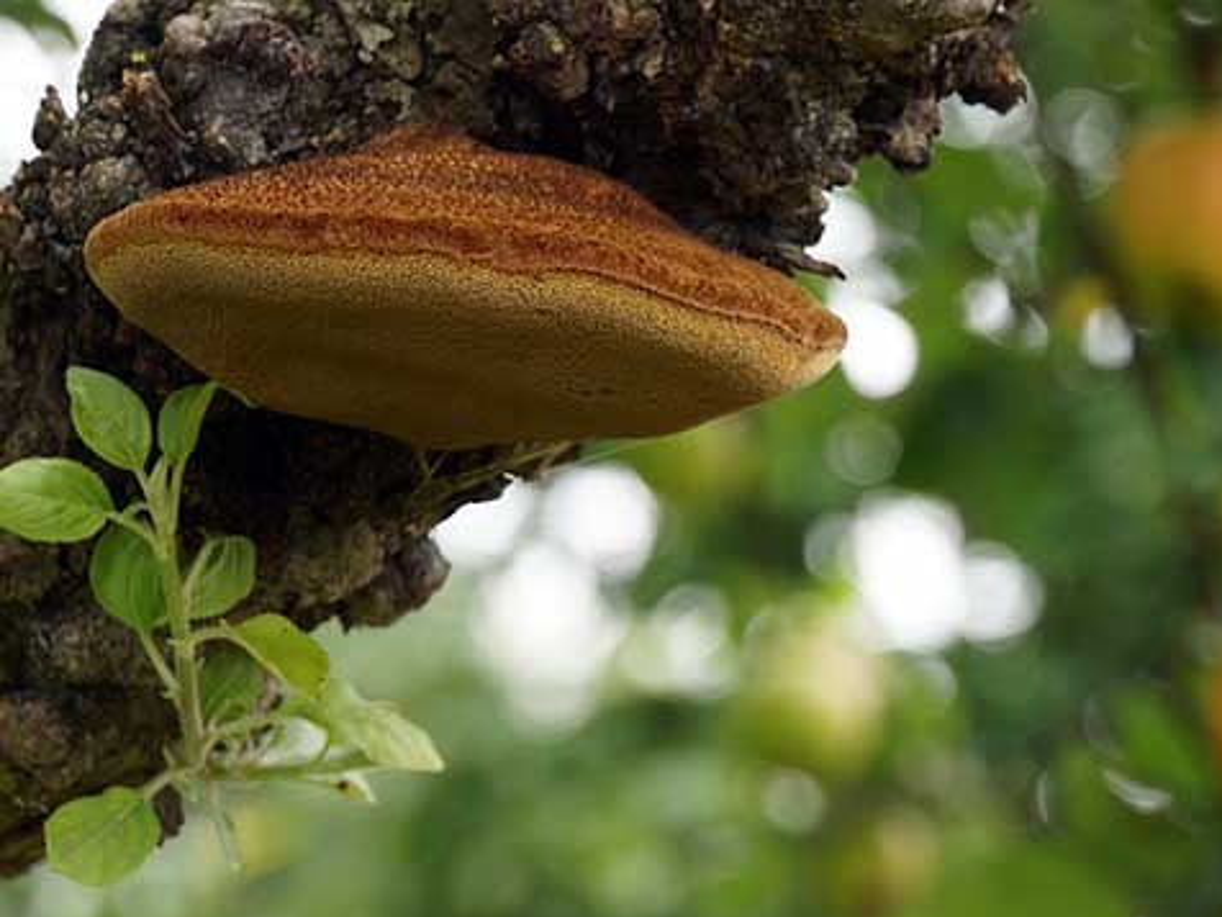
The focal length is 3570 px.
Q1. how big is the bracket fungus lengthwise
Round it.
A1. 5 inches

Q2. Along the viewing direction, how far away is the bracket fungus?
(A) 36 inches (B) 24 inches (C) 56 inches (D) 16 inches
A2. (B)

